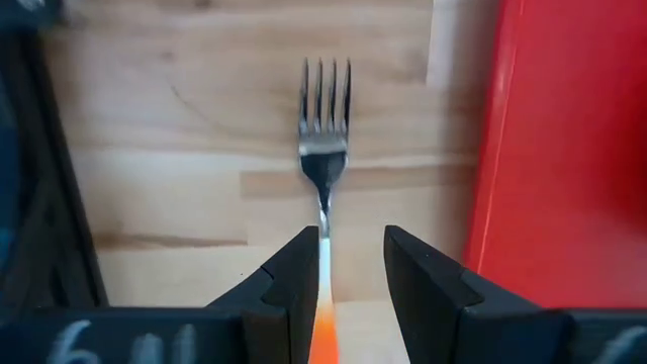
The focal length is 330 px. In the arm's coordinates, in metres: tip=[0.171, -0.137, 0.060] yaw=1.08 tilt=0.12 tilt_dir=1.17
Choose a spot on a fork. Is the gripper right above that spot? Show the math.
Fork: pixel (321, 138)
Where the gripper would land: (328, 175)
Gap right in the image ≈ -0.003 m
Gap up in the image ≈ 0.020 m
Image right, in the arm's axes = (cos(yaw), sin(yaw)) = (cos(1.08), sin(1.08)) = (0.471, 0.882)
Image up, in the arm's axes = (-sin(yaw), cos(yaw)) = (-0.882, 0.471)
Move = gap right × image right + gap up × image up = -0.003 × (0.471, 0.882) + 0.020 × (-0.882, 0.471) = (-0.019, 0.007) m
Target = tip + move = (0.171, -0.137) + (-0.019, 0.007) = (0.152, -0.130) m
Distance to move = √((-0.019)² + 0.007²) = 0.02025 m
Lined up (within 0.02 m)? 0.02025 ≥ 0.02, so no
